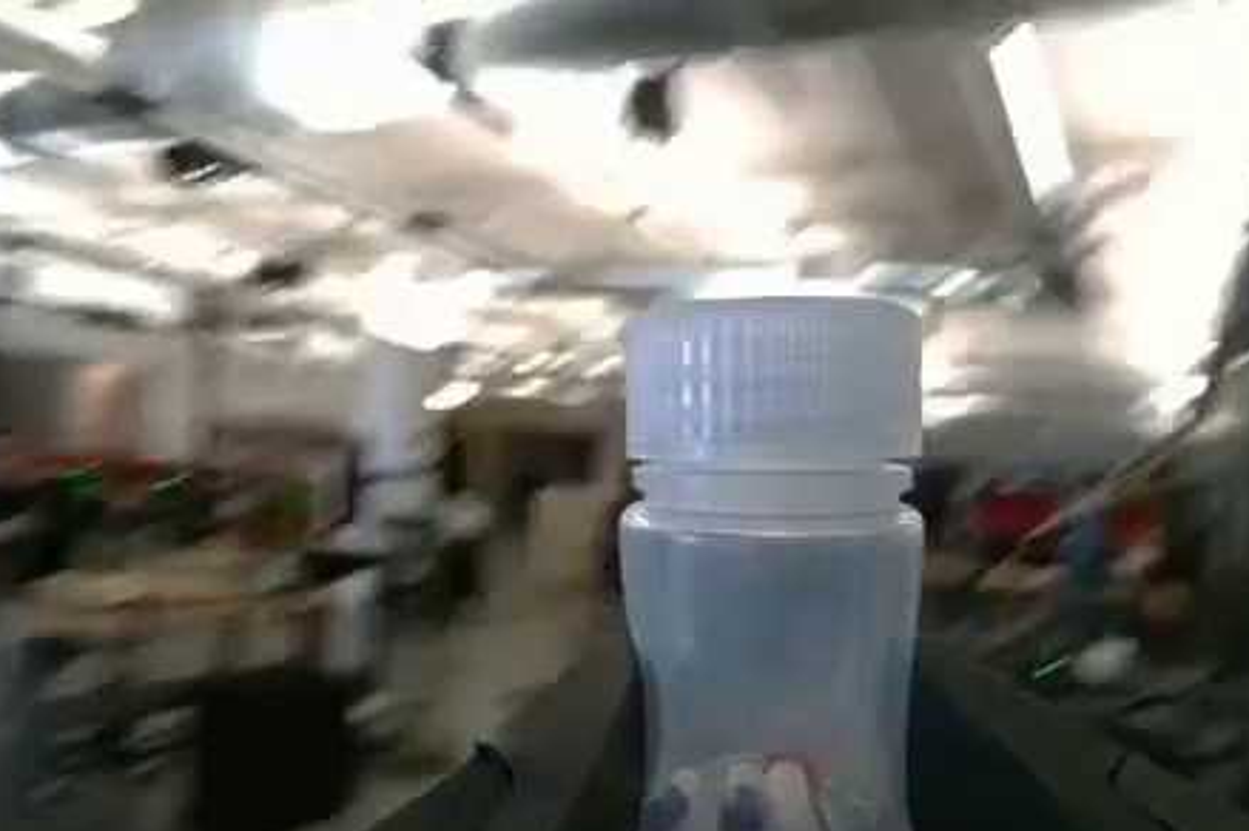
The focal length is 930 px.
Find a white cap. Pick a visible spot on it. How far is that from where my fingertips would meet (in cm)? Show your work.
Where the fingertips would meet: at (785, 681), depth: about 11.0 cm
White cap: at (772, 382), depth: about 9.2 cm
Ahead = object depth - fingertip depth = 9.2 - 11.0 = -1.8 cm
Right of the fingertips: about -0.3 cm
Down from the fingertips: about -3.3 cm
Straight-line distance = sqrt(ahead^2 + right^2 + down^2) = sqrt((-1.8)^2 + (-0.3)^2 + (-3.3)^2) = 3.8 cm
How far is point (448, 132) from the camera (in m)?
3.262
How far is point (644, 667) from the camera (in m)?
0.100
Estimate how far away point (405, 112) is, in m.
3.091
